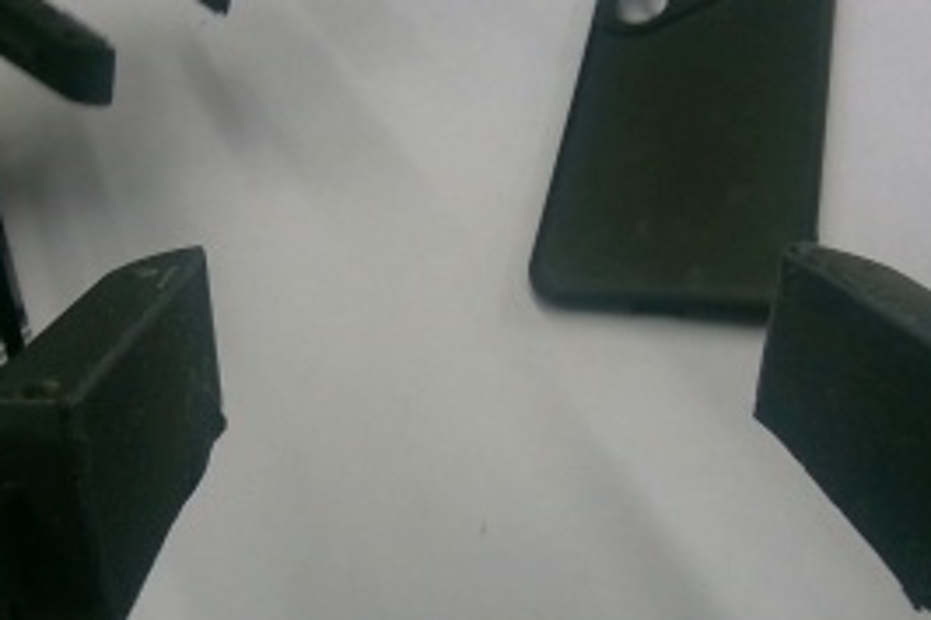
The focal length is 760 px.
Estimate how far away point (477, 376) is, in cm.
22.7
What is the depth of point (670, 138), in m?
0.231
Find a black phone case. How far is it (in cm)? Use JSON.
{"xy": [680, 201], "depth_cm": 22.0}
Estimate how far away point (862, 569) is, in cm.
16.8
